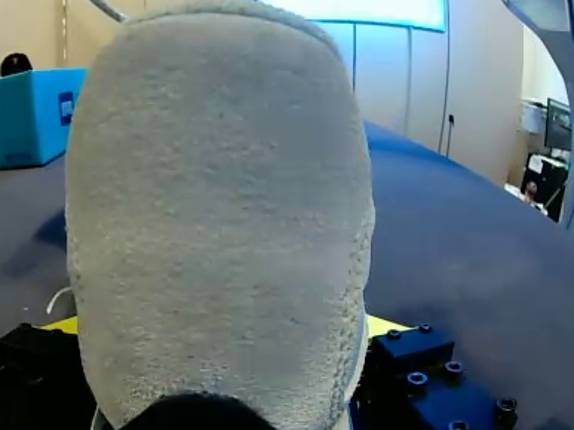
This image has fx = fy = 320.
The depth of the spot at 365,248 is 5.7 centimeters.
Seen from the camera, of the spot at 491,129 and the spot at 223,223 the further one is the spot at 491,129.
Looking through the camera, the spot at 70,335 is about 6.4 centimeters away.
